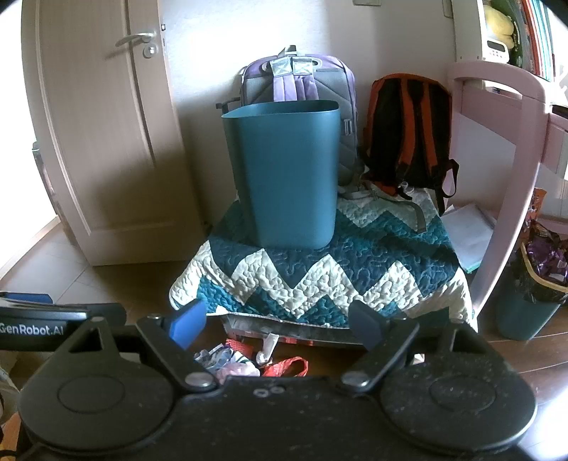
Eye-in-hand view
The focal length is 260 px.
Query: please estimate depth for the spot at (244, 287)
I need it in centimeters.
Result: Depth: 57.8 centimeters.
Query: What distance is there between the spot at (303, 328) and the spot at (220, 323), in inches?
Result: It's about 13.9 inches.
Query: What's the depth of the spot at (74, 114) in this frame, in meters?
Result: 0.747 meters or so.
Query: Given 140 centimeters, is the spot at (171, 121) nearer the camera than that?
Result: Yes
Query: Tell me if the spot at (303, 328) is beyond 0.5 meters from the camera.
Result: Yes
